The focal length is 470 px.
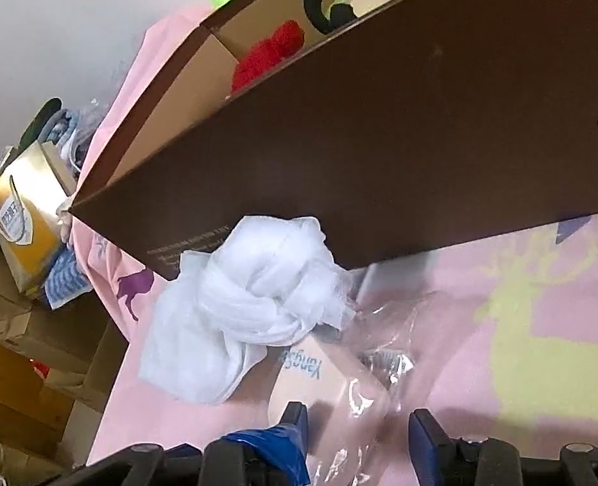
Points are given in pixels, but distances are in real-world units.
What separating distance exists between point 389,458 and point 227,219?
11.9cm

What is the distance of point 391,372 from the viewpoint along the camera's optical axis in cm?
17.5

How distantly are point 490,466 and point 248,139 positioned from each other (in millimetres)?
126

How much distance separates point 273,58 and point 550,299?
0.652ft

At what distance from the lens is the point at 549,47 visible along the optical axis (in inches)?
4.22

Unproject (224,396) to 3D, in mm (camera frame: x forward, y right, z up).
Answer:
(201, -34, -66)

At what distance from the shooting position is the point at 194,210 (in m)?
0.206

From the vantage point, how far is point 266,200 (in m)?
0.190

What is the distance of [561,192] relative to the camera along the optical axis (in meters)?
0.152

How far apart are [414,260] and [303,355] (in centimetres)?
7.0

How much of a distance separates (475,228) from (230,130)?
102 millimetres

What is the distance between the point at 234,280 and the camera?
0.180 metres

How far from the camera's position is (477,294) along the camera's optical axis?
176mm

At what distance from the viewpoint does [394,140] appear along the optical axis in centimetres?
15.0

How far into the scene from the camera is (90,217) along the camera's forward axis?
0.793ft

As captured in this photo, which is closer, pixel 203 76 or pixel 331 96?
pixel 331 96

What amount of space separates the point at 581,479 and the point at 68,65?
1.282 meters

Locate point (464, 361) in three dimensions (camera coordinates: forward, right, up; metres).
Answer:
(0.162, 0.060, -0.042)

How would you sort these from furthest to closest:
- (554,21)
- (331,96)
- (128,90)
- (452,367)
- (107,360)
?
(107,360)
(128,90)
(452,367)
(331,96)
(554,21)

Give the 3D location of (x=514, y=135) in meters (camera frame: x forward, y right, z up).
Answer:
(0.136, 0.066, 0.035)

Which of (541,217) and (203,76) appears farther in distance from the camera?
(203,76)

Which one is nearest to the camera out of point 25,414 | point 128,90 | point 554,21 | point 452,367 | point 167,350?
point 554,21

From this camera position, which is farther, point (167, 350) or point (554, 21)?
point (167, 350)
